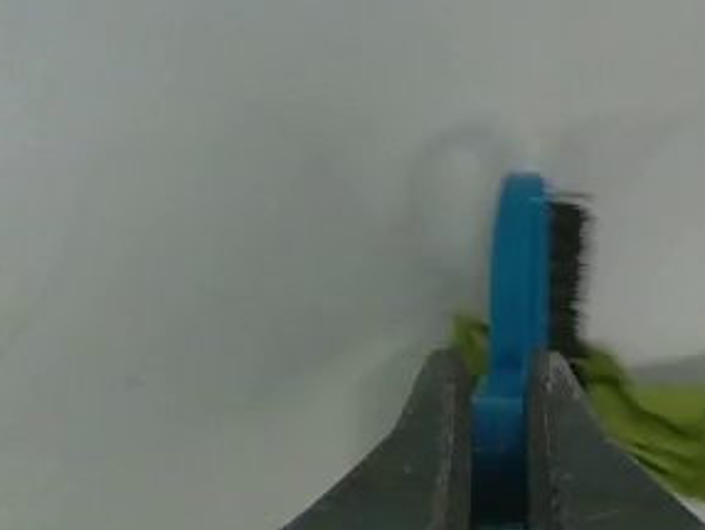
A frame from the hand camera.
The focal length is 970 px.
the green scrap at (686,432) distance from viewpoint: 26.2 centimeters
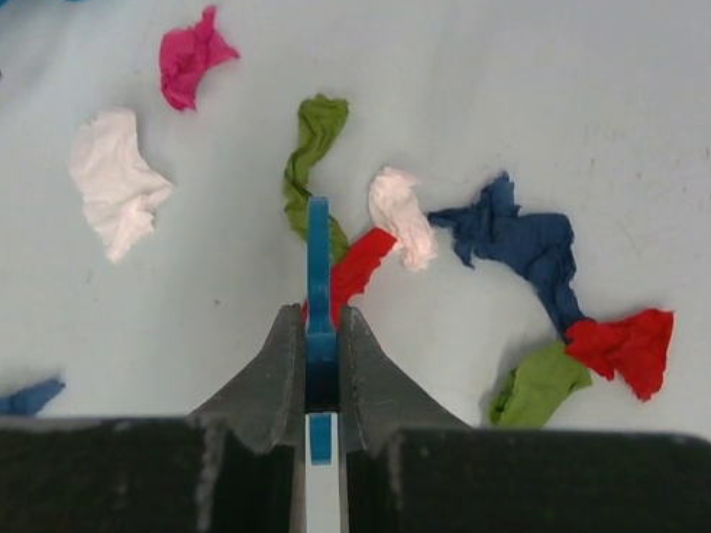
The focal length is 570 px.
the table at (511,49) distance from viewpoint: 47.5 centimeters
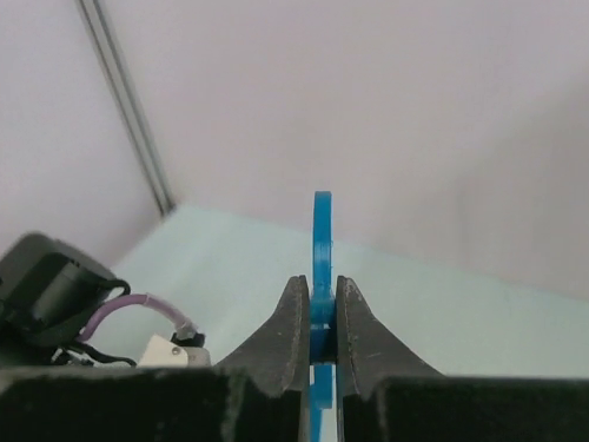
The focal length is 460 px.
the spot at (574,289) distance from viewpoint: 67.4 centimeters
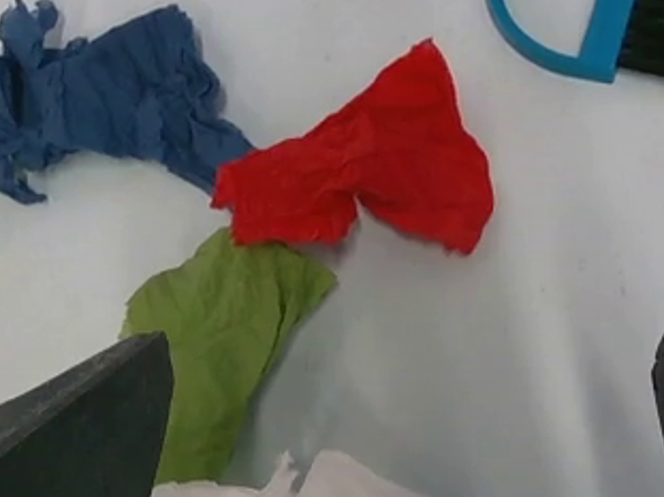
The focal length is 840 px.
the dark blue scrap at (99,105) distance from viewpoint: 28.8 centimeters
